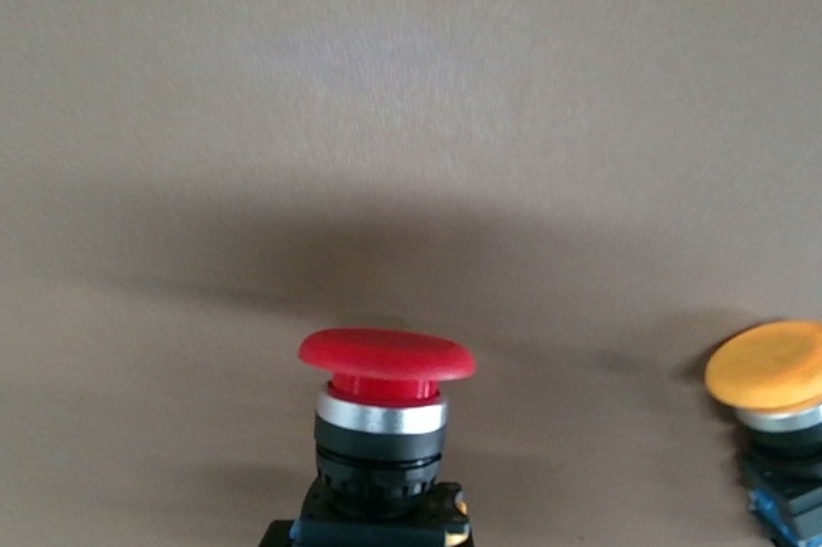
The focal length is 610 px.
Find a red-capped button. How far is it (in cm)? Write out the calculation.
Location: (383, 367)
Opposite edges: (306, 363), (473, 370)
Size in the image = sqrt((473 - 306)**2 + (370 - 363)**2) = 167 px
True size ~ 3.9 cm
Depth = focal length * true size / size in the image = 610 * 3.9 / 167 = 14.2 cm
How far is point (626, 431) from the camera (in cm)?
20.1
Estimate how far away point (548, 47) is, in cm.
16.8
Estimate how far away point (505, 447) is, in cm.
20.1
